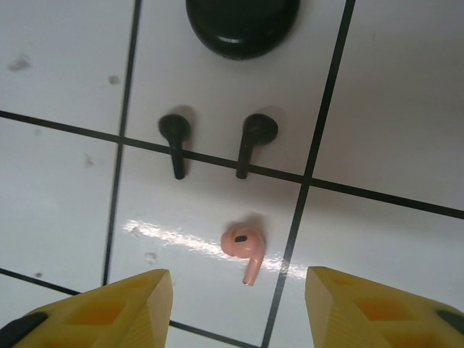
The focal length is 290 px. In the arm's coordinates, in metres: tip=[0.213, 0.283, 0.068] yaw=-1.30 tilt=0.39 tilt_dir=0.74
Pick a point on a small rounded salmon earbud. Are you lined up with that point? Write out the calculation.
Small rounded salmon earbud: at (243, 243)
Spot straight below the gripper: (254, 236)
Offset right in the picture ≈ -0.005 m
Offset up in the picture ≈ -0.003 m
Picture right, in the arm's axes = (cos(yaw), sin(yaw)) = (cos(-1.30), sin(-1.30)) = (0.267, -0.964)
Picture up, in the arm's axes = (-sin(yaw), cos(yaw)) = (0.964, 0.267)
Move = offset right × picture right + offset up × picture up = -0.005 × (0.267, -0.964) + (-0.003) × (0.964, 0.267) = (-0.004, 0.004) m
New position = tip + move = (0.213, 0.283) + (-0.004, 0.004) = (0.209, 0.287) m
Distance to move = √((-0.004)² + 0.004²) = 0.006 m
Lined up (within 0.02 m)? 0.006 < 0.02, so yes
